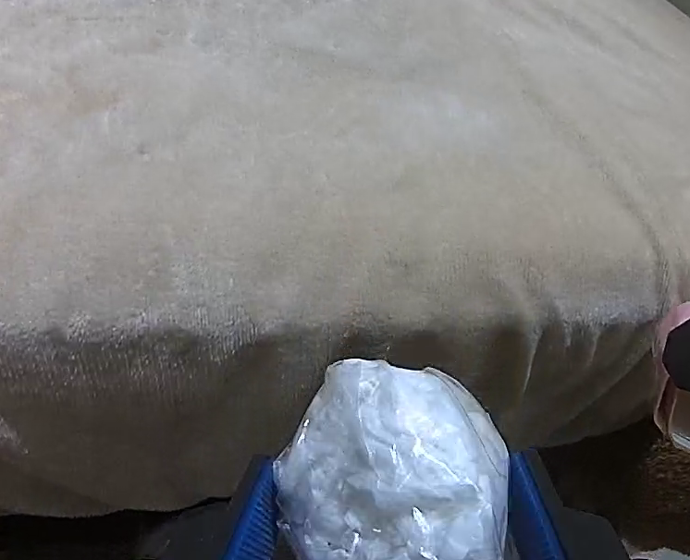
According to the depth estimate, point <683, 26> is 734 millimetres from the camera.
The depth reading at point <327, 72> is 261 millimetres.
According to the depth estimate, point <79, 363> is 171 millimetres from the camera.
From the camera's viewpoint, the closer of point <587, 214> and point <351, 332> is point <351, 332>.
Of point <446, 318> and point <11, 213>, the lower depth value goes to point <11, 213>.
